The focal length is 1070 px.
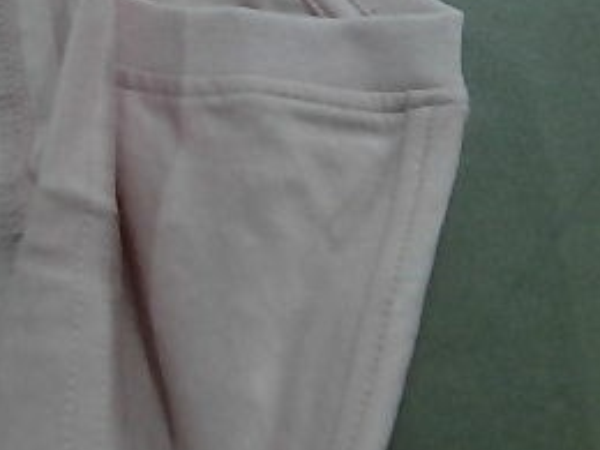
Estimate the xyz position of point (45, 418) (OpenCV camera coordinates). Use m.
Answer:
(-0.046, 0.035, 0.194)

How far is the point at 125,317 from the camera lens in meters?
0.21

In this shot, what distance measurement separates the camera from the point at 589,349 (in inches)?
8.53

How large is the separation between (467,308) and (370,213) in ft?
0.09

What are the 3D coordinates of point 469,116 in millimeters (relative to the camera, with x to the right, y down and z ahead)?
(36, -23, 232)

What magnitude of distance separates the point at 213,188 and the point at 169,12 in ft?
0.14

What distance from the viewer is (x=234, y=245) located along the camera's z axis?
0.21 meters

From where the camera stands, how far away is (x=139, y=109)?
21.9 centimetres

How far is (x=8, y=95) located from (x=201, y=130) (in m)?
0.05

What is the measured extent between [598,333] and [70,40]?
0.12 meters

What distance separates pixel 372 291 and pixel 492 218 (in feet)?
0.12

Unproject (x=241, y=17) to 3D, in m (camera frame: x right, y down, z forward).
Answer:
(-0.012, -0.044, 0.223)

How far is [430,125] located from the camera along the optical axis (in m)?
0.22

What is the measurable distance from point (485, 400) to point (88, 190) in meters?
0.09

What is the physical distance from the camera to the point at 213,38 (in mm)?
222

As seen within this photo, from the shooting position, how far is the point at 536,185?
227 mm

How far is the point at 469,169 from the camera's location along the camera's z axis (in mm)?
228

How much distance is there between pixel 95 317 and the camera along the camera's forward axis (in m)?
0.20
